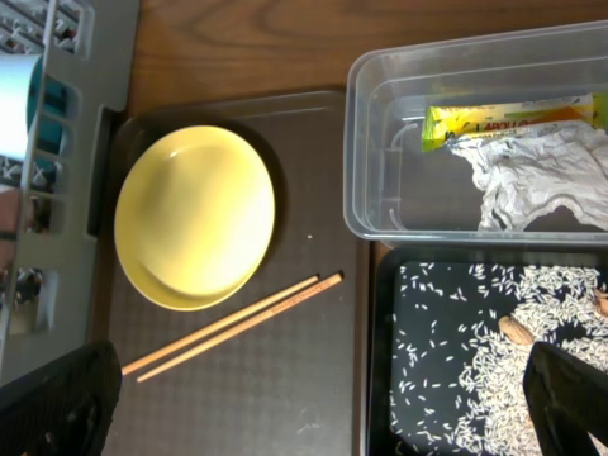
Depth-wise, which is further back, the spot at column 160, row 347 or the spot at column 468, row 224?
1. the spot at column 468, row 224 2. the spot at column 160, row 347
Answer: 2
How far away from the viewer does the spot at column 464, row 350 sit?
1. 43 inches 2. 13 inches 3. 78 inches 4. 23 inches
Answer: 2
So is the spot at column 499, row 57 further from the camera than 5 inches, would you say?
1. No 2. Yes
Answer: 2
